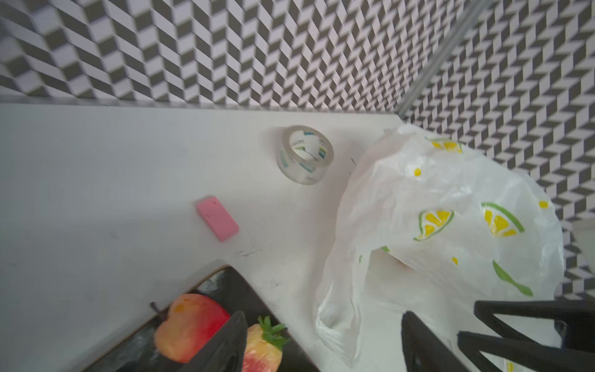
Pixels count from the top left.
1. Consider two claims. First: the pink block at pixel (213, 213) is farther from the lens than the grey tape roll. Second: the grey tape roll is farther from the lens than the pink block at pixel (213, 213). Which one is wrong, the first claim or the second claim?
the first claim
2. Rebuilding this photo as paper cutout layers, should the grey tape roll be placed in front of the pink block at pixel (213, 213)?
no
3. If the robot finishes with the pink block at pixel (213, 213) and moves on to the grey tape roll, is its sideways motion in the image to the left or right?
right
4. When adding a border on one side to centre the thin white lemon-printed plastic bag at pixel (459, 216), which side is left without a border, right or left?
left
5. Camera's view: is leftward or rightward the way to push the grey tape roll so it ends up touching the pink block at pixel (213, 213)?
leftward
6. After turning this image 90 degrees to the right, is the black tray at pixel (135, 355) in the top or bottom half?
top
